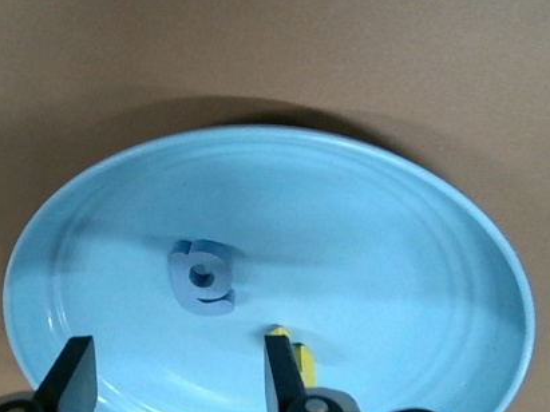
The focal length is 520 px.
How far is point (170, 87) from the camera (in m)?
0.17
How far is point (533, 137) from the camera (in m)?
0.17
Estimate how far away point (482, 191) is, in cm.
17.8
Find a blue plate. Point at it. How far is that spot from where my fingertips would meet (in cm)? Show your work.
Where the fingertips would meet: at (179, 357), depth ≈ 16.4 cm
Blue plate: at (357, 250), depth ≈ 19.2 cm
Forward = object depth − fingertip depth = 19.2 − 16.4 = 2.8 cm
Right of the fingertips ≈ 6.4 cm
Down from the fingertips ≈ -3.0 cm
Straight-line distance = √(forward² + right² + down²) = √(2.8² + 6.4² + (-3.0)²) = 7.6 cm
